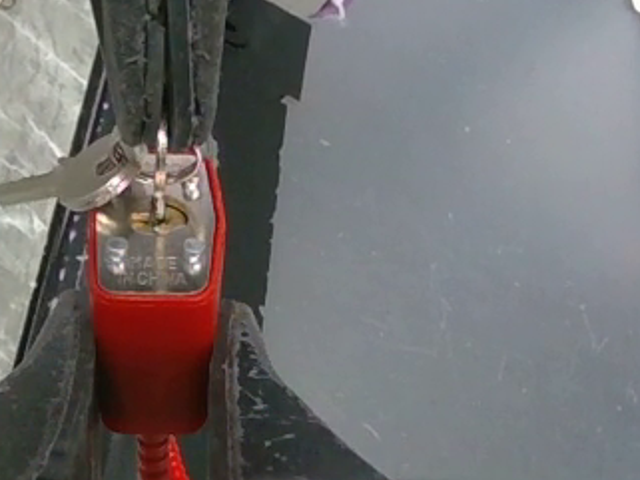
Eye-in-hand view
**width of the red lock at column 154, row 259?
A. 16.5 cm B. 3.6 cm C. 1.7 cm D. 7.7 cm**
C

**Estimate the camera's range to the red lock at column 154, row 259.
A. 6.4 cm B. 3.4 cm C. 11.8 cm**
C

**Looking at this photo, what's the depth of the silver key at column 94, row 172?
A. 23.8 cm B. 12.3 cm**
B

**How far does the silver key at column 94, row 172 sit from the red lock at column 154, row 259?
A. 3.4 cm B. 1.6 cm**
B

